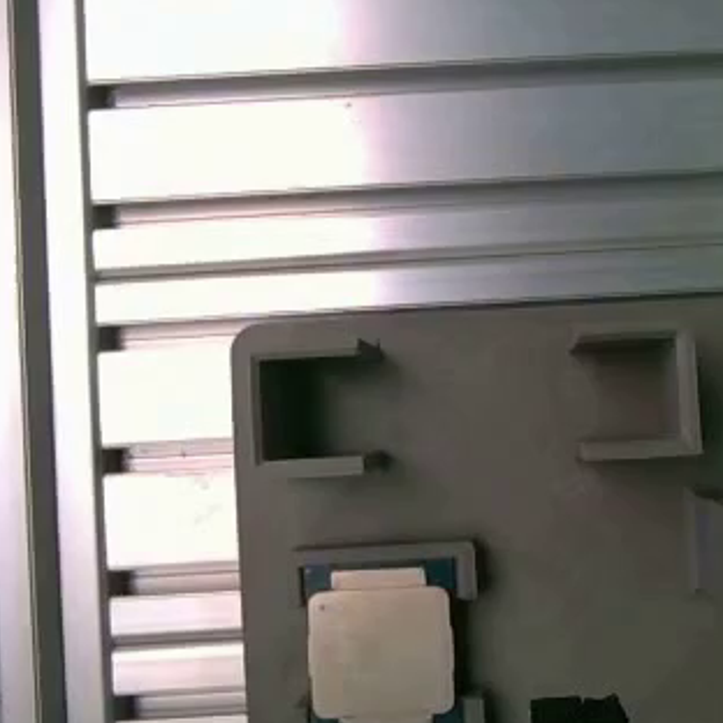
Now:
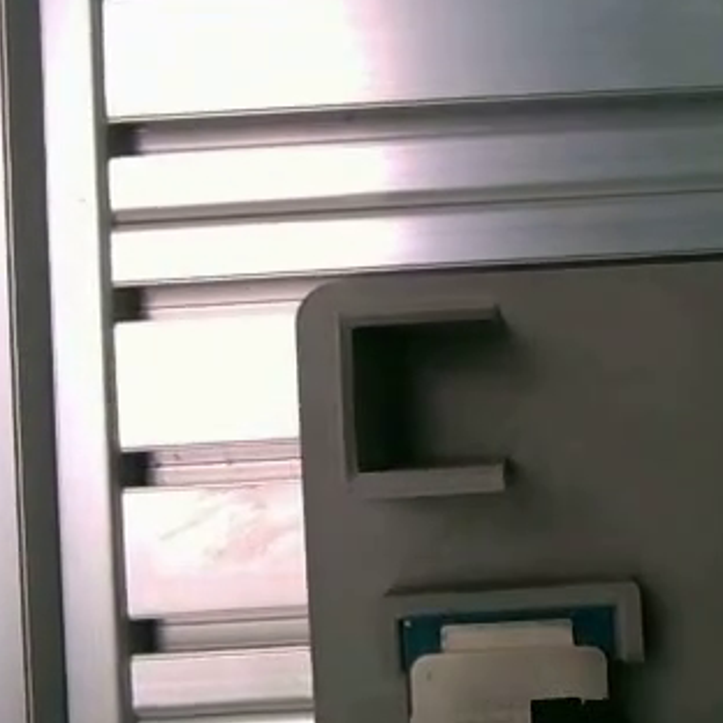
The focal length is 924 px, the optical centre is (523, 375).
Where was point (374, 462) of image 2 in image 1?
[278, 454]
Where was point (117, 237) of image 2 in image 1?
[99, 289]
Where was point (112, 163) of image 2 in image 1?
[96, 234]
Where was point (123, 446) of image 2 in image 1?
[104, 443]
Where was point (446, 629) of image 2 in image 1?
[334, 574]
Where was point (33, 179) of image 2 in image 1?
[37, 246]
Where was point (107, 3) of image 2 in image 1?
[92, 115]
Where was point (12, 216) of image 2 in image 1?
[21, 274]
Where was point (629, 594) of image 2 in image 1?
[467, 550]
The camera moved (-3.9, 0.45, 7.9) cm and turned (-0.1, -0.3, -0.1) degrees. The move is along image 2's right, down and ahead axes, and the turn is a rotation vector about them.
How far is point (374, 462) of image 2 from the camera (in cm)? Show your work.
Same point in image 1: (278, 454)
Lens distortion: small
Corrected for the turn = (278, 454) rotated by (0.1, 0.3, 0.1) degrees = (283, 452)
Disparity in x = 283 - 374 = -91 px
Pixels from centre = 283 - 523 = -240 px
Depth = (focal length × move right - pixels from centre × move ahead) / disparity = (924 × (-3.9) - (-240) × 7.9) / (-91) = (-3603.6 - (-1896)) / (-91) = -1707.6 / (-91) = 18.8 cm
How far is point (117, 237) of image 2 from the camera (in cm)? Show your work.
Same point in image 1: (99, 289)
Lens distortion: small
Corrected for the turn = (99, 289) rotated by (0.1, 0.3, 0.1) degrees = (105, 287)
Disparity in y = 287 - 237 = 50 px
Pixels from centre = 287 - 375 = -88 px
Depth = (focal length × move down - pixels from centre × move ahead) / disparity = (924 × 0.45 - (-88) × 7.9) / 50 = (415.8 - (-695.2)) / 50 = 1111 / 50 = 22.2 cm
